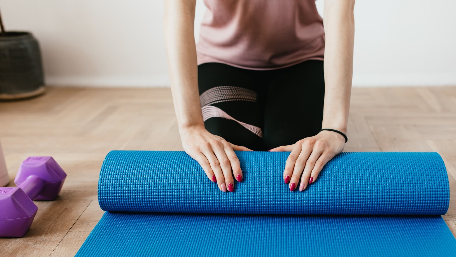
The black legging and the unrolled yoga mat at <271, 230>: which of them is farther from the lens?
the black legging
